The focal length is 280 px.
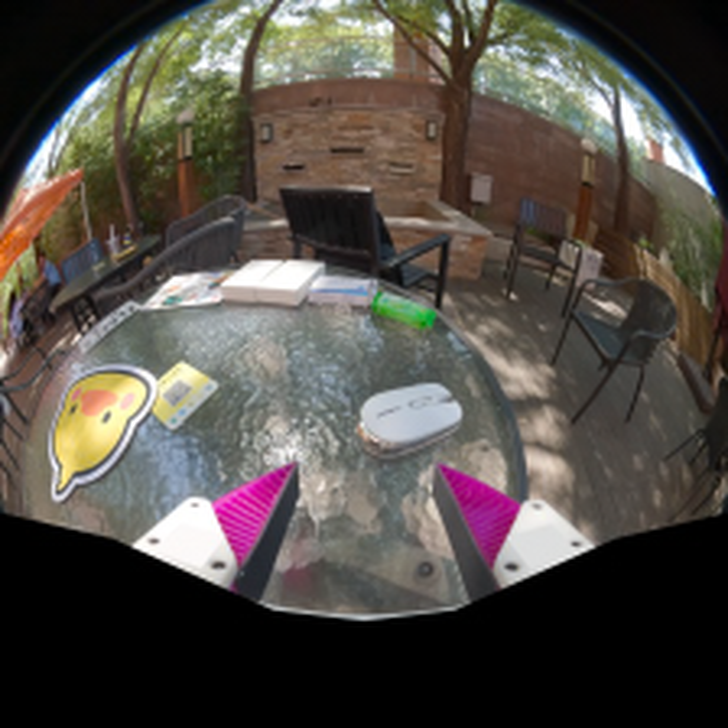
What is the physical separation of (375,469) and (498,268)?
299.2cm

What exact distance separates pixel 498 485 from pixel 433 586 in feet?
0.341

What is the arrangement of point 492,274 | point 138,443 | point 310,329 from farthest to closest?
1. point 492,274
2. point 310,329
3. point 138,443

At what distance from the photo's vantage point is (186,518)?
83 millimetres

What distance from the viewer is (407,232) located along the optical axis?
2072 millimetres

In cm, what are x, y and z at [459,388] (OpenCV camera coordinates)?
(10.5, 2.8, 29.9)

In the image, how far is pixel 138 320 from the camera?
0.408 m

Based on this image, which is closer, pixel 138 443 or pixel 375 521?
pixel 375 521

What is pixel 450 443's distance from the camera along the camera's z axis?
0.803ft

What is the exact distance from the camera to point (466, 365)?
1.076 ft

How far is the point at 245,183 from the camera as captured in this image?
10.087 feet

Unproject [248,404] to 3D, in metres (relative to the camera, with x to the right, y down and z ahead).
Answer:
(-0.119, 0.043, 0.275)

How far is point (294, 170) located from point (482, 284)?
2.952 metres

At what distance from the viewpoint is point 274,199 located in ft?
11.298

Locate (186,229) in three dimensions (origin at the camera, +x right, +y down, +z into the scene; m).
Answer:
(-1.331, -1.004, 1.640)

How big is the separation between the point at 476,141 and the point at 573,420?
4.018m

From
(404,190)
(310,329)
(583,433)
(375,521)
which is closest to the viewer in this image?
(375,521)

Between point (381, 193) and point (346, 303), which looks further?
point (381, 193)

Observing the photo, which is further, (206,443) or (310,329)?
(310,329)

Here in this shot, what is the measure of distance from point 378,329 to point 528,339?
1683 millimetres

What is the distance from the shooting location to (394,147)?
9.780ft

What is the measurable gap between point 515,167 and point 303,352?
186.72 inches

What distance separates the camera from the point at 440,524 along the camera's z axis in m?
0.186
